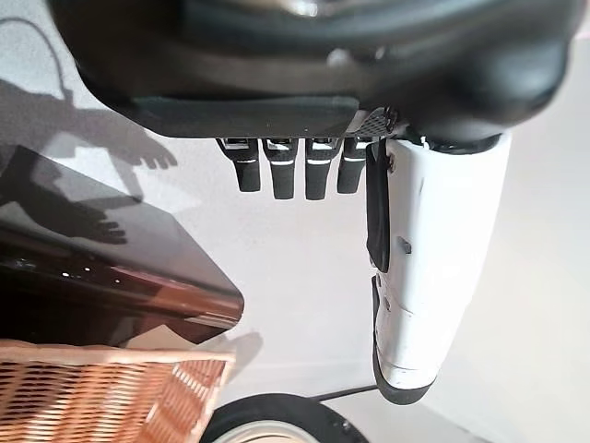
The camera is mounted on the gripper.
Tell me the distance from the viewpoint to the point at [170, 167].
0.647 m

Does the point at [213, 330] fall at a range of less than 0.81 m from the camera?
yep

